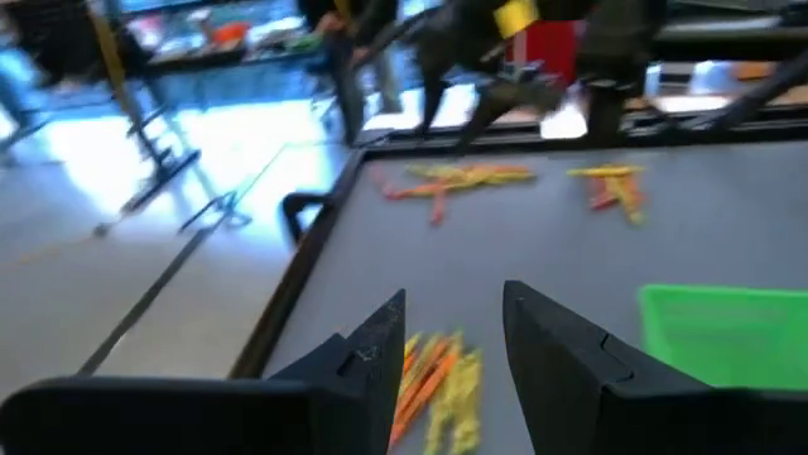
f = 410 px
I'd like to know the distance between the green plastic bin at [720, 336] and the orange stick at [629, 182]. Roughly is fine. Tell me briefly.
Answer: Roughly 24 centimetres.
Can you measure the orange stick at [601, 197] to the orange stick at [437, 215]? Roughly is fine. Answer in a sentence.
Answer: I get 20 centimetres.
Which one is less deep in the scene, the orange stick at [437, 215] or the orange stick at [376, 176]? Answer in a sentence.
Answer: The orange stick at [437, 215] is nearer.
